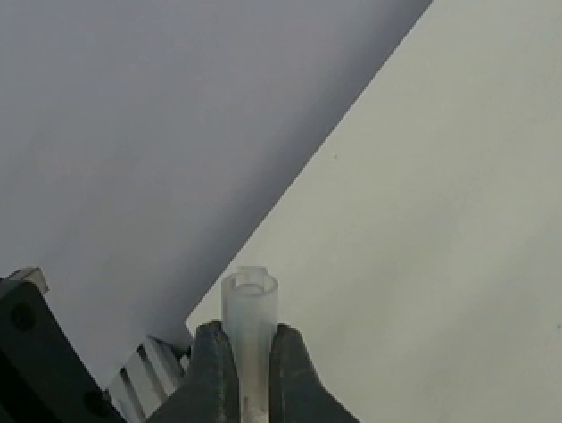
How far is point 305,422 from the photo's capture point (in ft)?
0.297

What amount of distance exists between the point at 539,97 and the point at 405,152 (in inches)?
4.37

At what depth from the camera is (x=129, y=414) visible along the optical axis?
0.640 m

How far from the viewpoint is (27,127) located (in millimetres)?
571

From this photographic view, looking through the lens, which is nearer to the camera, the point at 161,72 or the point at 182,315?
the point at 161,72

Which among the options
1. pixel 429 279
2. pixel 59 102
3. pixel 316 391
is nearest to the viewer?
pixel 316 391

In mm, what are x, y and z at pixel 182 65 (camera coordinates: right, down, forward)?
(-84, -124, 603)

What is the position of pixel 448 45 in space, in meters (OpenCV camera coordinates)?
(0.139, -0.137, 0.593)

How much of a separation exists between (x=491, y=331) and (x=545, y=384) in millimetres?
50

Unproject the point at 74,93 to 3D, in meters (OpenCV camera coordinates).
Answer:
(-0.170, -0.096, 0.575)

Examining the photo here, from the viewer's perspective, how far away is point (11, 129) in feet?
1.858

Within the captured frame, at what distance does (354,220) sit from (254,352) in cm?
44.3

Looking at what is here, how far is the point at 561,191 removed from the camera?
442mm

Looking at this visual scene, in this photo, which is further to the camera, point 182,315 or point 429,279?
point 182,315

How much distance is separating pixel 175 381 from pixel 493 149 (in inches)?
13.33

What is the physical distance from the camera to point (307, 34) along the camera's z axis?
63.8 cm

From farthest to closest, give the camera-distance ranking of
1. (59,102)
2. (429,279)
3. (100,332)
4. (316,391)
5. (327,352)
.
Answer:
(100,332), (59,102), (327,352), (429,279), (316,391)

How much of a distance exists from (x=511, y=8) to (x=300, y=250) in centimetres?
25.5

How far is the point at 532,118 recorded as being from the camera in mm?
488

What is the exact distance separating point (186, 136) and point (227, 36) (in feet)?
0.308

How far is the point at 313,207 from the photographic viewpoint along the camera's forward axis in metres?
0.610

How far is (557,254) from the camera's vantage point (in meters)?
0.420
